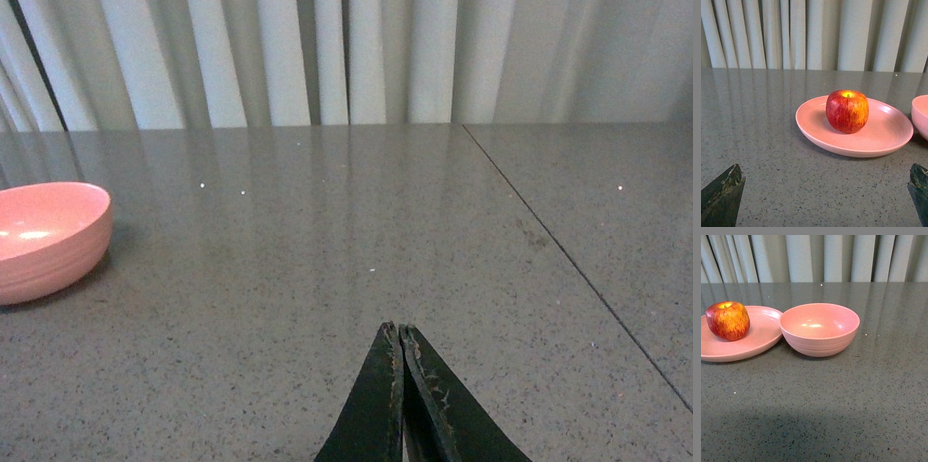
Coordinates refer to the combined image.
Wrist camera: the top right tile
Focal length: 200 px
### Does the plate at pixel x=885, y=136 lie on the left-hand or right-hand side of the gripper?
right

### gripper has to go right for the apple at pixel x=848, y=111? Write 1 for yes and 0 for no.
1

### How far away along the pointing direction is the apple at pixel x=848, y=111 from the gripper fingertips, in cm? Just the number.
20.1

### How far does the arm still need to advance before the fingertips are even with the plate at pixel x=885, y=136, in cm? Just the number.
20.2

